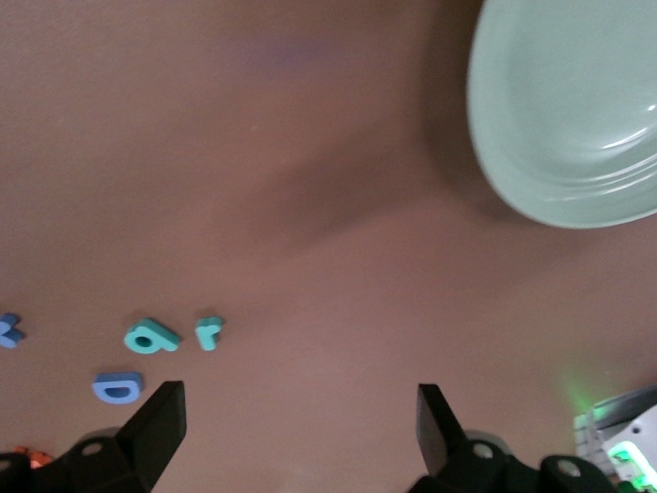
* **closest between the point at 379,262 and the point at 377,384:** point at 379,262
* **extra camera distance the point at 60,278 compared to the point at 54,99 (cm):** 5.9
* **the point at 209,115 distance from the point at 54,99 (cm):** 7.0
